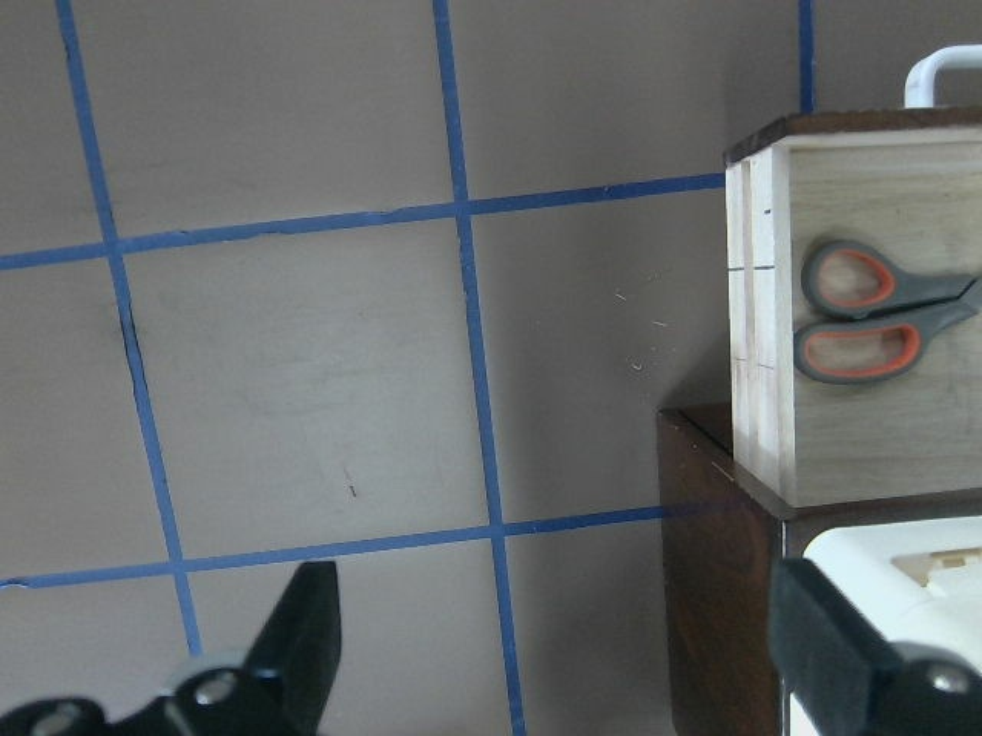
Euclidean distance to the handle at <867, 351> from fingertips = 31.0 cm
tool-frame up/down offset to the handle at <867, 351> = up by 4.3 cm
